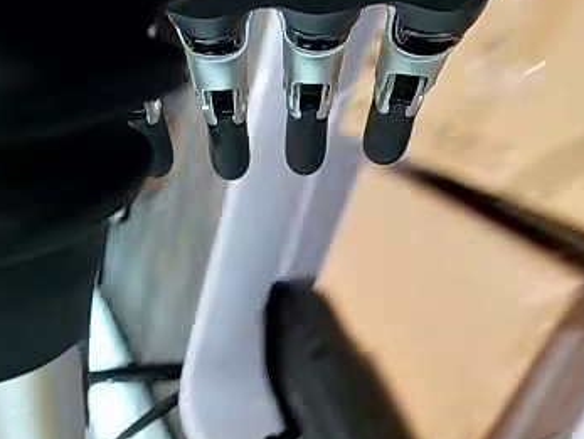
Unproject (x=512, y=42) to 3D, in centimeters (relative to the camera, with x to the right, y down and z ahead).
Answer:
(12.9, -10.3, 32.2)

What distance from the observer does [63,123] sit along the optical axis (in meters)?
0.05

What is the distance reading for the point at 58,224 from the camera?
0.186 feet

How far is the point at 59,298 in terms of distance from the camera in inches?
2.56

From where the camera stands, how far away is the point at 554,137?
295 mm

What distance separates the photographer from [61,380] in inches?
2.85

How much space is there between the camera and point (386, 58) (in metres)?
0.13

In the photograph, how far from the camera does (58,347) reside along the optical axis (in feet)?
0.23

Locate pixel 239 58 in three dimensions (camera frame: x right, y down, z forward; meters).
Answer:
(-0.013, -0.042, 0.139)

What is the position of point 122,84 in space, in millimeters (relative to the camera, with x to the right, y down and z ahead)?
(-18, -14, 56)

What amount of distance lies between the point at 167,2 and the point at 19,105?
20 millimetres

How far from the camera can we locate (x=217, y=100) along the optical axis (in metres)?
0.15

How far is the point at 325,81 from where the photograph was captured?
0.15m
